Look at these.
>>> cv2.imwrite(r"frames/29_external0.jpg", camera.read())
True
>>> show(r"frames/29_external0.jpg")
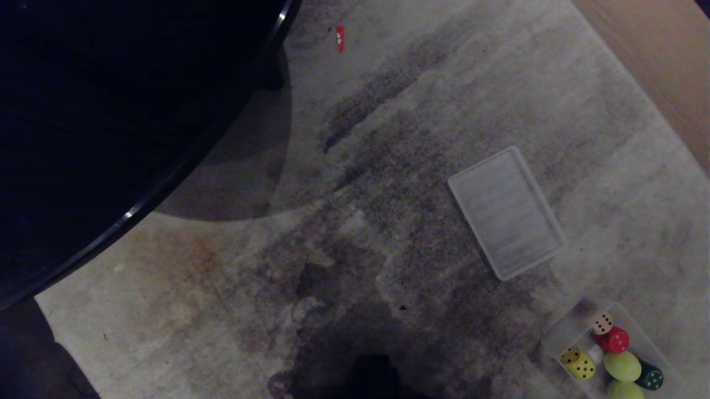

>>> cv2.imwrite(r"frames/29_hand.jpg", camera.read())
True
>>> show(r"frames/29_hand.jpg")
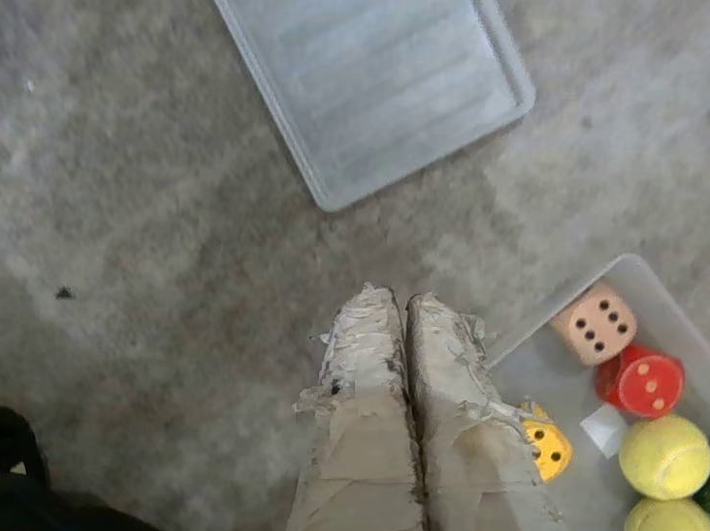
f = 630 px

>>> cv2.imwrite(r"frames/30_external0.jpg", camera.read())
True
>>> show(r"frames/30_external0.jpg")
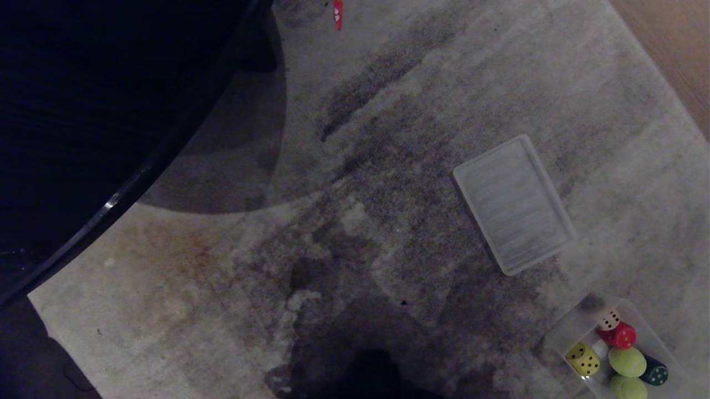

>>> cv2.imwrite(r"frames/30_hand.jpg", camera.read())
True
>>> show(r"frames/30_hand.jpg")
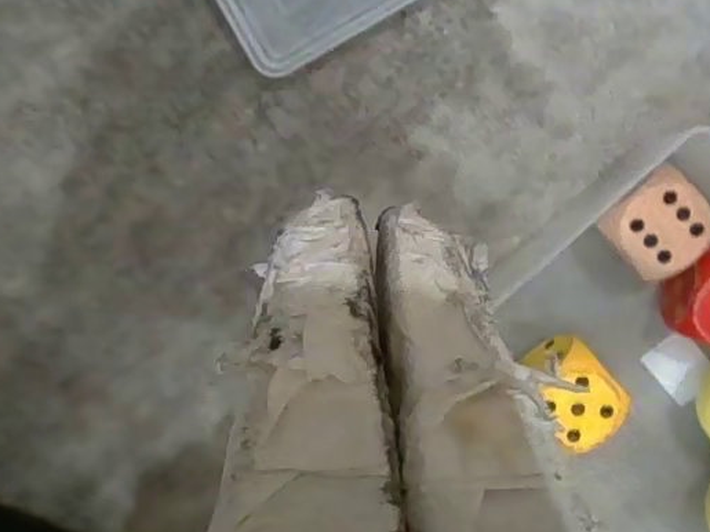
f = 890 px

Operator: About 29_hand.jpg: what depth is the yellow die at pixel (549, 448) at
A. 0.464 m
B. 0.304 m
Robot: A. 0.464 m
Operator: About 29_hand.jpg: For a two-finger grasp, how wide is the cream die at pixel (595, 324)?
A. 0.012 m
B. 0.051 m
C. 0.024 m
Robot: B. 0.051 m
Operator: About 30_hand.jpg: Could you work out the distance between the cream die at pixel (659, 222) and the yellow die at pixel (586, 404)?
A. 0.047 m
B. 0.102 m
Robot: B. 0.102 m
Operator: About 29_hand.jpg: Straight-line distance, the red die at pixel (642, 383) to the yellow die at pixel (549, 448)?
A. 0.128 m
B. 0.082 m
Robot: B. 0.082 m
